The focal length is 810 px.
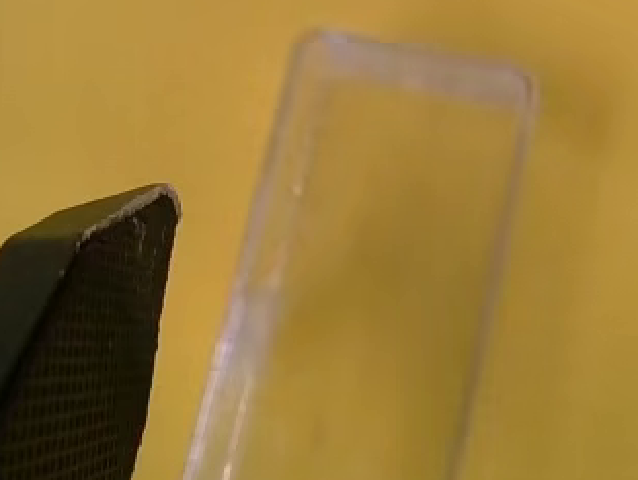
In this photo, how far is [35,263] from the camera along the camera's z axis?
0.239 feet

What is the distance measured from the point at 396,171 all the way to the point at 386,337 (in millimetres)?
27

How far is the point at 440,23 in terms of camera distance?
0.434 feet

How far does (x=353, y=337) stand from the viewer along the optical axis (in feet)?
0.426

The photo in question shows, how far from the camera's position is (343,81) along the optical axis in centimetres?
13.5

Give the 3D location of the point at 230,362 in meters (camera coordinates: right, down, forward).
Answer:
(-0.014, 0.019, 0.134)

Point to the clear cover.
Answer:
[351,440]

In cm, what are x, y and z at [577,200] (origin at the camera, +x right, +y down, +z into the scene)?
(3.9, -0.6, 12.1)

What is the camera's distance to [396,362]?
0.127 metres

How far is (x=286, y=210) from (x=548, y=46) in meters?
0.051

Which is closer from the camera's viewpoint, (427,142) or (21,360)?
(21,360)

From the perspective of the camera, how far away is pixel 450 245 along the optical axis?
12.7 centimetres

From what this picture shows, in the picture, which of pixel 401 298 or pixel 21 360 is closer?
pixel 21 360

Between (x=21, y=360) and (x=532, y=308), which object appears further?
(x=532, y=308)

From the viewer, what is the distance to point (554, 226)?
12.1cm

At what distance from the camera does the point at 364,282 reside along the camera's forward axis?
0.131m
